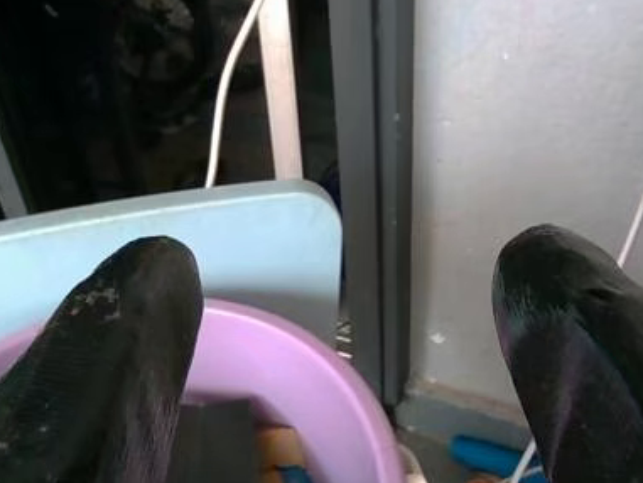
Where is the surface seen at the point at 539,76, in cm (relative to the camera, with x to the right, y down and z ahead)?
(22.1, -16.7, 70.0)

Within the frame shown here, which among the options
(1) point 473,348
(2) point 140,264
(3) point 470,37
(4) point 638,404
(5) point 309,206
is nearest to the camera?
(4) point 638,404

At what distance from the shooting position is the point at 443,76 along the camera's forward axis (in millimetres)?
750

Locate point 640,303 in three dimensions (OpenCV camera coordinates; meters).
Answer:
(0.034, 0.007, 0.074)

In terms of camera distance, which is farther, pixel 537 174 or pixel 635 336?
pixel 537 174

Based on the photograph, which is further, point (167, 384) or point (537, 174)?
point (537, 174)

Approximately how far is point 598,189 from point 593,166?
28mm

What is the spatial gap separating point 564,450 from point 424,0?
690 millimetres

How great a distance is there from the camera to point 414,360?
1021 millimetres

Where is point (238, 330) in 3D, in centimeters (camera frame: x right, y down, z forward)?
(-5.2, 5.5, 42.8)

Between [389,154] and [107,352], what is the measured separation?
0.739 metres

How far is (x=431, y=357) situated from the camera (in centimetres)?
99.5

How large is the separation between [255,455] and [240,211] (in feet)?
0.491

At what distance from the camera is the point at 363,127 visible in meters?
0.769

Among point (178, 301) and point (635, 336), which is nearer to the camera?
point (635, 336)

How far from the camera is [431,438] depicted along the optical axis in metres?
1.041

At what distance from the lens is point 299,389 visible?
428 mm

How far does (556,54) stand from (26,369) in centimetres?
69.3

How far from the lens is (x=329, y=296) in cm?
48.0

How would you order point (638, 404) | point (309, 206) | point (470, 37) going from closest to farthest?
point (638, 404) < point (309, 206) < point (470, 37)

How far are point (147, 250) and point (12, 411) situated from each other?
3.3 cm

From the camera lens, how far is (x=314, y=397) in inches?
16.48

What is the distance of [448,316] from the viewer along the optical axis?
937 millimetres
